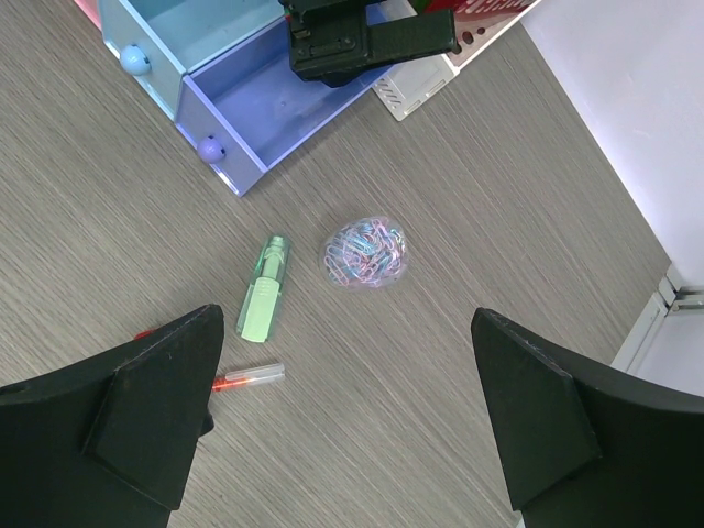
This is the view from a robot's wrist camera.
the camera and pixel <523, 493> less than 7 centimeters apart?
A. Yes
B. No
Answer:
B
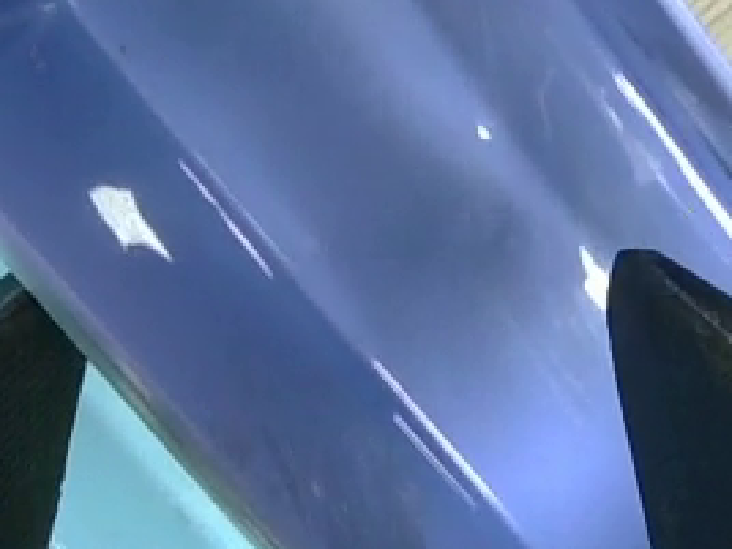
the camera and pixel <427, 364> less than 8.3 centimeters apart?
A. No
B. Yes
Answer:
A
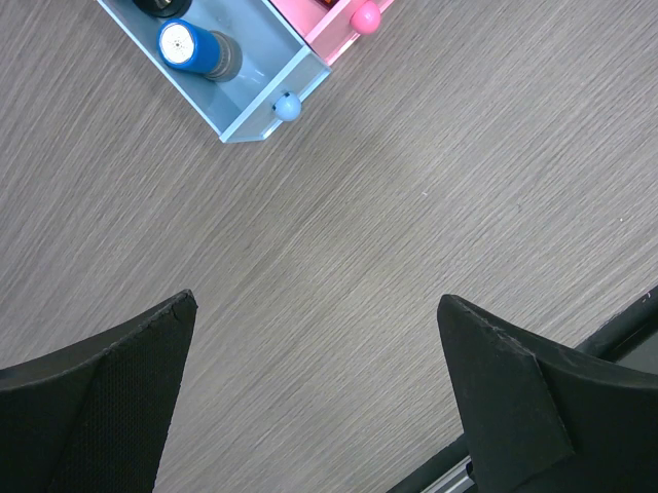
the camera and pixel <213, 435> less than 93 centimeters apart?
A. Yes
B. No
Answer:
A
